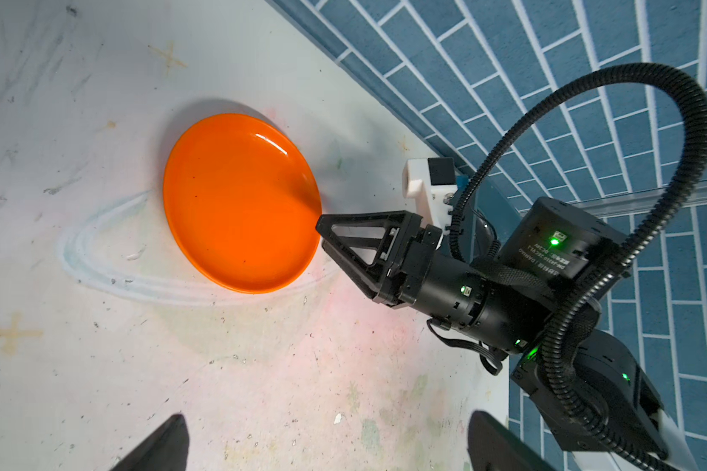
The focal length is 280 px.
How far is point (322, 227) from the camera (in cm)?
25.7
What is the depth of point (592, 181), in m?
0.573
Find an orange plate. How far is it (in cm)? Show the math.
Location: (240, 189)
Edges: (174, 237), (310, 169)
Apparent span = sqrt((310 - 174)^2 + (237 - 169)^2) = 152 px
True span: about 14.8 cm
Distance from the camera = focal length * true span / apparent span = 280 * 14.8 / 152 = 27.3 cm
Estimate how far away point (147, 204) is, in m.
0.223
